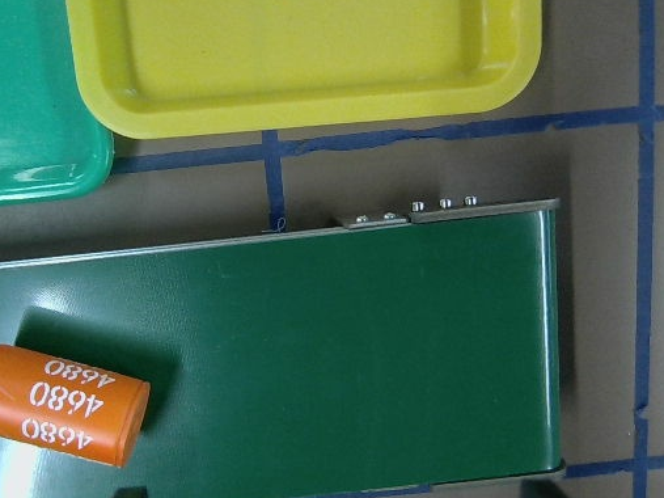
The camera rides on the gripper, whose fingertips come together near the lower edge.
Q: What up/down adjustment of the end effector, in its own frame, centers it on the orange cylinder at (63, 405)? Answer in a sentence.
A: The up/down offset of the orange cylinder at (63, 405) from the tool axis, in the gripper's own frame, is 26 mm down.
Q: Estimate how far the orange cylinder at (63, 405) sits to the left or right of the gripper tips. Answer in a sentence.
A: Compared with the fingertips, the orange cylinder at (63, 405) sits off to the side by 128 mm left.
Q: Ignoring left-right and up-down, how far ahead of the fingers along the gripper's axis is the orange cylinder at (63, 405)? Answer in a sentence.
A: The orange cylinder at (63, 405) lies ahead of the gripper tips, along the gripper axis, by 155 mm.
